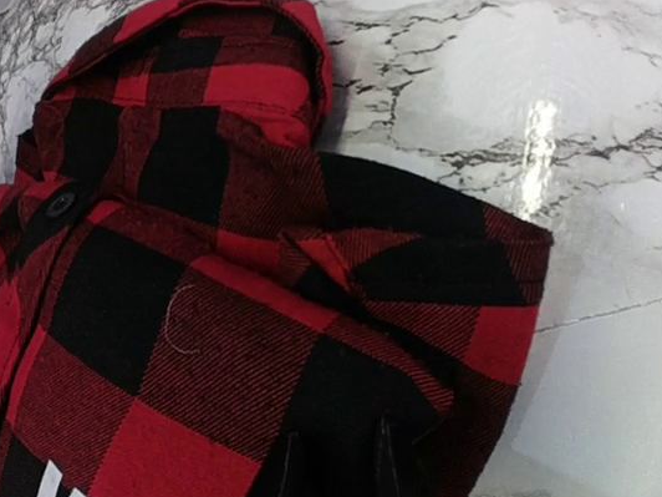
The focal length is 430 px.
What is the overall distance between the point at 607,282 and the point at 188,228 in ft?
0.392

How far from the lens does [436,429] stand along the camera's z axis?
9.0 centimetres

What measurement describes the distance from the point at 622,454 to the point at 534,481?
2.5cm

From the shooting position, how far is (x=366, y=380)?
91 mm

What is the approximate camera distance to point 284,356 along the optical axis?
95 millimetres

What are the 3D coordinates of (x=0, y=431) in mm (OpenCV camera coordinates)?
(-111, 63, 106)

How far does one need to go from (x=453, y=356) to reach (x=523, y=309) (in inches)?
0.79

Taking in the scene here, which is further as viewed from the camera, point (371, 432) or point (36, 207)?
point (36, 207)

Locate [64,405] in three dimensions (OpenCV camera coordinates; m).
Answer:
(-0.076, 0.046, 0.101)

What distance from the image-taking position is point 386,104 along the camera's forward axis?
0.123m

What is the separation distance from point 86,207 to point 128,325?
4.7 cm

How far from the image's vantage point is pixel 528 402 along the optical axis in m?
0.099

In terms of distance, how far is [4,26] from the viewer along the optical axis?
1.012ft

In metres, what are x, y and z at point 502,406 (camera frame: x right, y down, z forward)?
(0.042, 0.039, 0.095)

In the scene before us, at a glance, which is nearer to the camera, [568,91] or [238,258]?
[568,91]

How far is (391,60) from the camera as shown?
0.404 ft

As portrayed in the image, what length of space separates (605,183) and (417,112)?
0.057 meters

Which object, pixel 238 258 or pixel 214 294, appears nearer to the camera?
pixel 214 294

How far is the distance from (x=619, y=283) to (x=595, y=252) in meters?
0.010

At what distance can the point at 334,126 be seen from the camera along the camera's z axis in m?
0.130

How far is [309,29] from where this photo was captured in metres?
0.112
